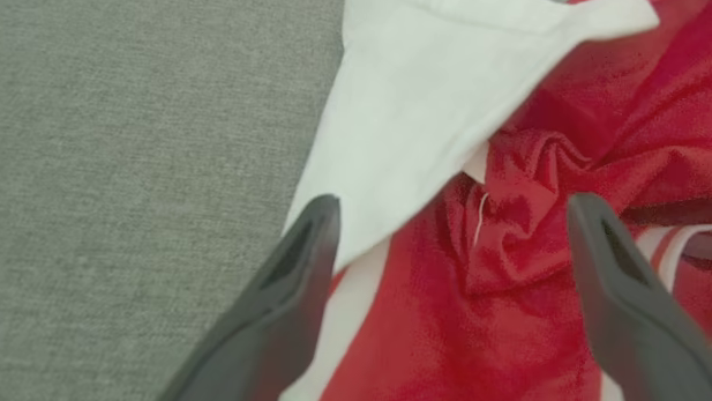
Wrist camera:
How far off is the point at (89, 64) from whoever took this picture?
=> The point at (89, 64) lies at roughly 21.1 cm from the camera.
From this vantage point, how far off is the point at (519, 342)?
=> The point at (519, 342) appears at a camera distance of 14.2 cm.
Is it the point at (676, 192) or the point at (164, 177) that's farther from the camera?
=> Out of the point at (676, 192) and the point at (164, 177), the one further from the camera is the point at (164, 177).
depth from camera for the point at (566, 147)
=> The camera sees the point at (566, 147) at a depth of 15.9 cm.
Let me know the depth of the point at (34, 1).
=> The distance between the lens and the point at (34, 1) is 23.7 cm.
